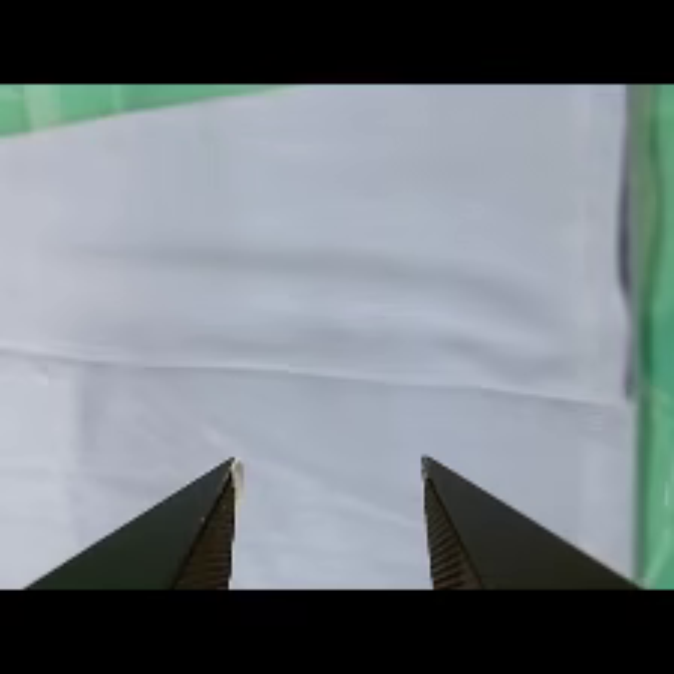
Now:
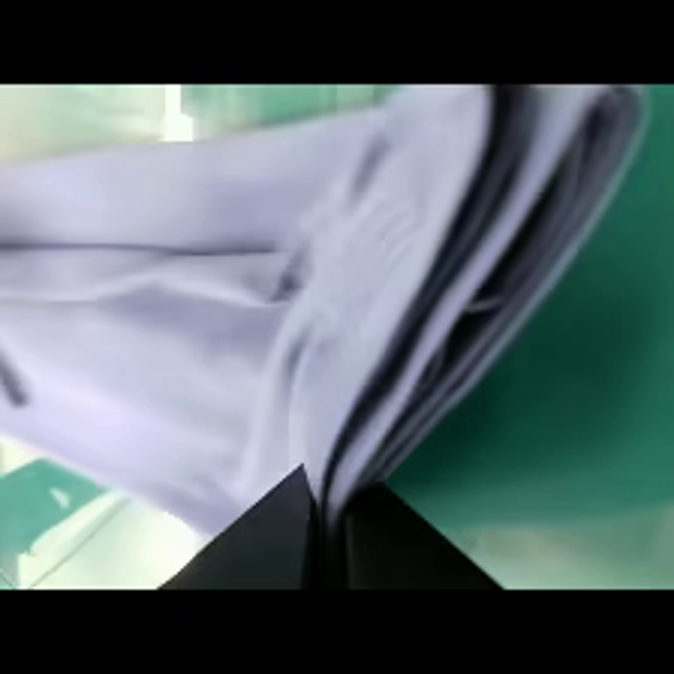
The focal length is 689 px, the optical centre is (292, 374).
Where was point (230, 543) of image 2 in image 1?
on the gripper
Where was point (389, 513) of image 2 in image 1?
on the gripper
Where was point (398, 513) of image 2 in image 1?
on the gripper
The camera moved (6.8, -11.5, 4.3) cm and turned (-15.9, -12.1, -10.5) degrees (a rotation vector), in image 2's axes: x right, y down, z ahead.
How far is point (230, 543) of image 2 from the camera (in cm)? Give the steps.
Match in image 1: it moves with the camera, so can't triangulate
Estimated depth: about 11.9 cm
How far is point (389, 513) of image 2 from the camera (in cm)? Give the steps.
Match in image 1: it moves with the camera, so can't triangulate
Estimated depth: about 13.1 cm
